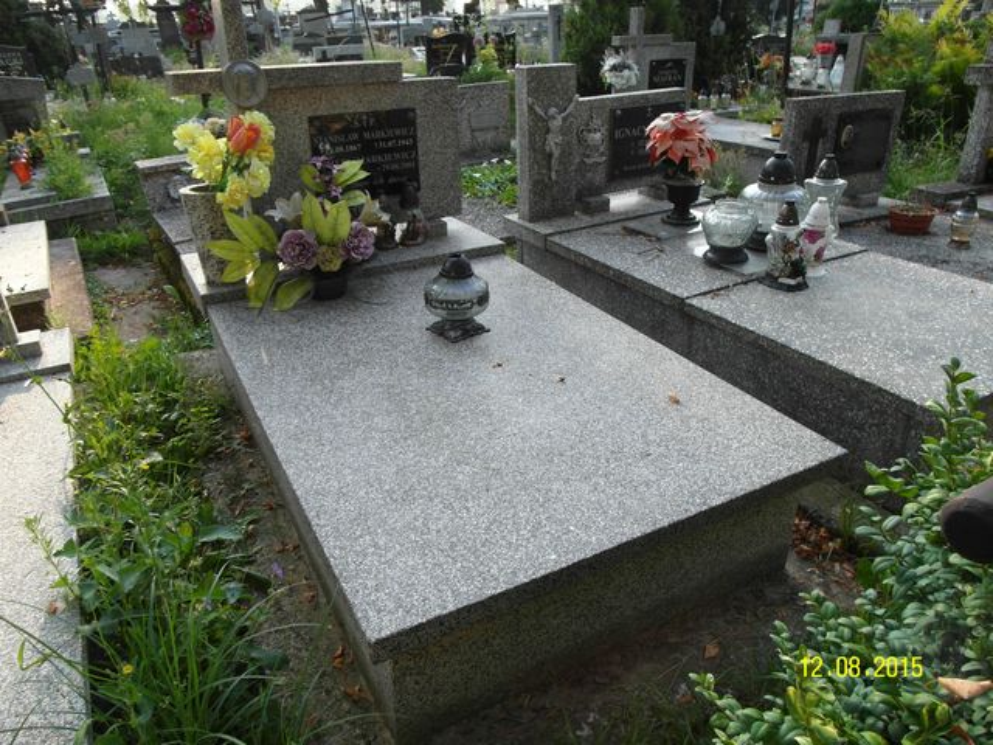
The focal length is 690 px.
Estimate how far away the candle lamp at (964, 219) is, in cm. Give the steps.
Edge pixels: (974, 193), (955, 245)
Real size ≈ 24.8 cm
Size in pixels = √((974 - 955)² + (245 - 193)²) = 55 px
Distance = focal length · real size / size in pixels = 690 · 24.8 / 55 = 311.1 cm
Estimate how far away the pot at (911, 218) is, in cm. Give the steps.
Edge pixels: (887, 217), (934, 218)
Real size ≈ 23.9 cm
Size in pixels = √((934 - 887)² + (218 - 217)²) = 47 px
Distance = focal length · real size / size in pixels = 690 · 23.9 / 47 = 350.9 cm
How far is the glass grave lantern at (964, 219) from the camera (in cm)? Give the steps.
Edge pixels: (974, 193), (955, 244)
Real size ≈ 24.5 cm
Size in pixels = √((974 - 955)² + (244 - 193)²) = 54 px
Distance = focal length · real size / size in pixels = 690 · 24.5 / 54 = 313.1 cm
